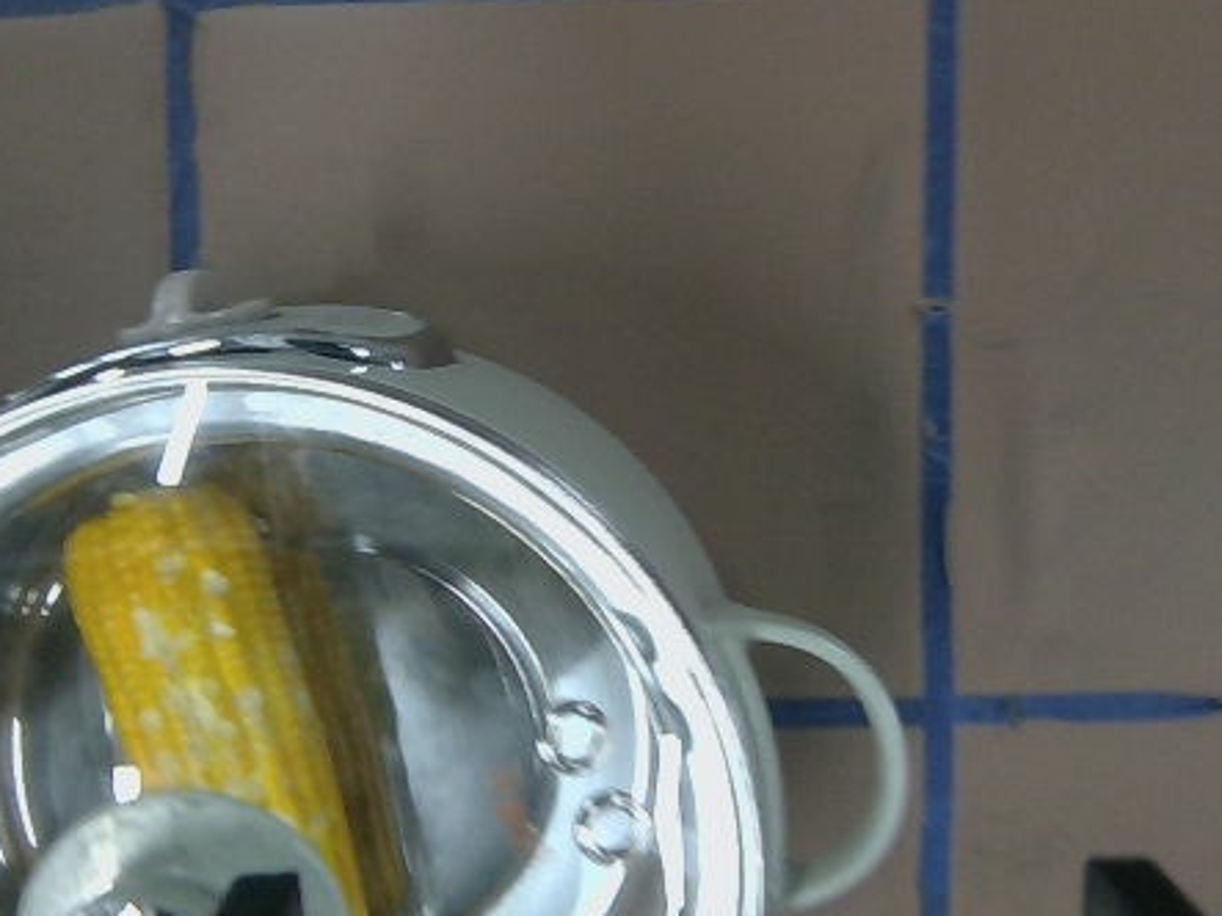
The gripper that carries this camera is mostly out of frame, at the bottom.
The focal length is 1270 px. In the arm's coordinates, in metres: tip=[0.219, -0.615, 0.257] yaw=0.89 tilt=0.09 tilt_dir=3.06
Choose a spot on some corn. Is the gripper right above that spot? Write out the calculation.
Corn: at (177, 608)
Going straight down, the gripper lands at: (676, 679)
Gap right in the picture ≈ -0.130 m
Gap up in the picture ≈ 0.010 m
Picture right, in the arm's axes = (cos(yaw), sin(yaw)) = (cos(0.89), sin(0.89)) = (0.629, 0.777)
Picture up, in the arm's axes = (-sin(yaw), cos(yaw)) = (-0.777, 0.629)
Move = gap right · picture right + gap up · picture up = -0.130 · (0.629, 0.777) + 0.010 · (-0.777, 0.629) = (-0.090, -0.095) m
Goal = tip + move = (0.219, -0.615) + (-0.090, -0.095) = (0.129, -0.710) m
Distance to move = √((-0.090)² + (-0.095)²) = 0.131 m
Lined up (within 0.02 m)? 0.131 ≥ 0.02, so no
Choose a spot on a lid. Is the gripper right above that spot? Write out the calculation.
Lid: at (282, 589)
Going straight down, the gripper lands at: (676, 679)
Gap right in the picture ≈ -0.110 m
Gap up in the picture ≈ 0.012 m
Picture right, in the arm's axes = (cos(yaw), sin(yaw)) = (cos(0.89), sin(0.89)) = (0.629, 0.777)
Picture up, in the arm's axes = (-sin(yaw), cos(yaw)) = (-0.777, 0.629)
Move = gap right · picture right + gap up · picture up = -0.110 · (0.629, 0.777) + 0.012 · (-0.777, 0.629) = (-0.079, -0.078) m
Goal = tip + move = (0.219, -0.615) + (-0.079, -0.078) = (0.140, -0.693) m
Distance to move = √((-0.079)² + (-0.078)²) = 0.111 m
Lined up (within 0.02 m)? 0.111 ≥ 0.02, so no
